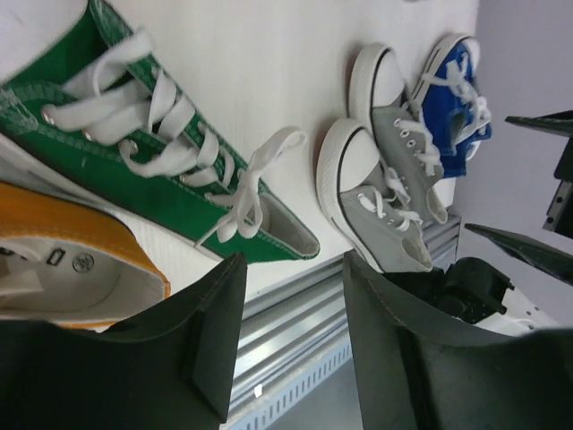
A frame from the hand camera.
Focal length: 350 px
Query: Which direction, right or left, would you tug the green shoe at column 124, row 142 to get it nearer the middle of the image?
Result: right
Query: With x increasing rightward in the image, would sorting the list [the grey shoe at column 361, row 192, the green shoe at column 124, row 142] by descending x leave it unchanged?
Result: yes
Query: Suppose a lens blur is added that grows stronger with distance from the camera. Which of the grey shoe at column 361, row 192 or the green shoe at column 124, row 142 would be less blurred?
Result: the green shoe
